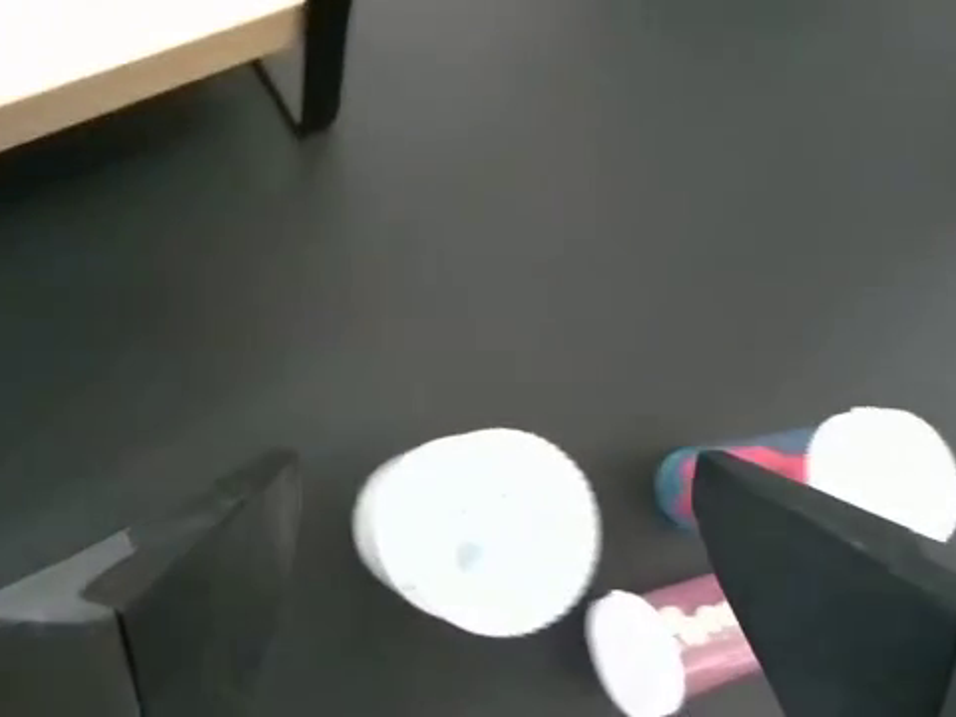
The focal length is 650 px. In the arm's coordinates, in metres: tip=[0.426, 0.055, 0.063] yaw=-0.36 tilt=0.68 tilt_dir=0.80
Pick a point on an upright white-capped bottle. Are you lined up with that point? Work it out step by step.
Upright white-capped bottle: pixel (477, 536)
Where the gripper would land, going straight down: (417, 496)
Offset right in the image ≈ -0.007 m (as if seen from straight overhead; perspective puts the point's pixel right of the landing spot)
Offset up in the image ≈ -0.010 m
Image right, in the arm's axes = (cos(yaw), sin(yaw)) = (cos(-0.36), sin(-0.36)) = (0.936, -0.352)
Image up, in the arm's axes = (-sin(yaw), cos(yaw)) = (0.352, 0.936)
Move = offset right · image right + offset up · image up = -0.007 · (0.936, -0.352) + (-0.010) · (0.352, 0.936) = (-0.010, -0.007) m
Goal = tip + move = (0.426, 0.055) + (-0.010, -0.007) = (0.416, 0.048) m
Length of the move = √((-0.010)² + (-0.007)²) = 0.012 m
Lined up (within 0.02 m)? 0.012 < 0.02, so yes
